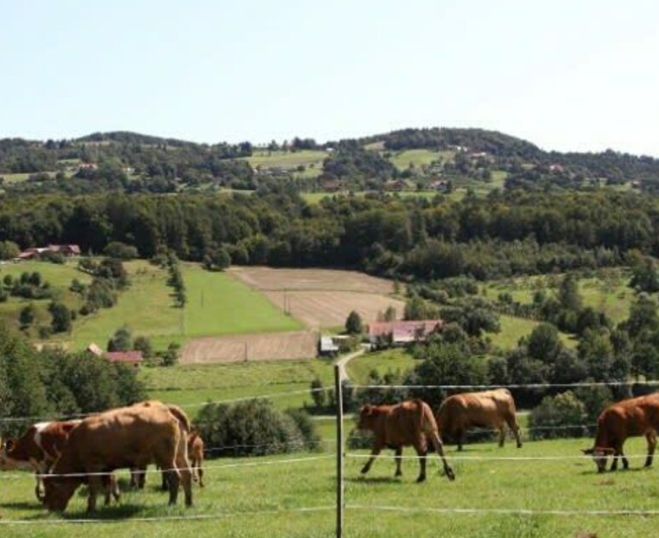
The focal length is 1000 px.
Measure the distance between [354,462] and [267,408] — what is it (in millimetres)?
30348

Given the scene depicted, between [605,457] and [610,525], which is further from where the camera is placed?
[605,457]

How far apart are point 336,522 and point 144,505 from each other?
663 centimetres

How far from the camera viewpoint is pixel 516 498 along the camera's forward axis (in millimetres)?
19366

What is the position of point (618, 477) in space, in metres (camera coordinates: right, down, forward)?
(6.34, 4.57, 22.66)

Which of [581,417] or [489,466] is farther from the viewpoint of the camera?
[581,417]

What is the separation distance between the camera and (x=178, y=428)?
21.6 meters

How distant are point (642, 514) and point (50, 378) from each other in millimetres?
66784

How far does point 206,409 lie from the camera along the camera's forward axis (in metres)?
64.7

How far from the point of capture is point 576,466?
25853 millimetres

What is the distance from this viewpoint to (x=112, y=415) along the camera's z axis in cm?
2131

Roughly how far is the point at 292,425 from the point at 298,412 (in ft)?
26.4

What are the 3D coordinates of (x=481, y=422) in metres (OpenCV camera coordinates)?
(5.03, 5.09, 33.91)

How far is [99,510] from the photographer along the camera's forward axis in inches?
812

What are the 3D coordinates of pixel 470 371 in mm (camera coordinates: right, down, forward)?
(9333, 6792, 67628)

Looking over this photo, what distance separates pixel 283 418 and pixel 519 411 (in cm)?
2173

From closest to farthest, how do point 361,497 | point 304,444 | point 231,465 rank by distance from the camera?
point 361,497, point 231,465, point 304,444

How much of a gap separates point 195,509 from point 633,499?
27.9 feet

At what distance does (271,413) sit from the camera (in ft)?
190

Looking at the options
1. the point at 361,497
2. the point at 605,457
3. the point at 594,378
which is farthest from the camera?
the point at 594,378

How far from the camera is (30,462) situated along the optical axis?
2614 cm

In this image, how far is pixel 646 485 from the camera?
20.5 m

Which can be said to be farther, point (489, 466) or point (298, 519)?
point (489, 466)
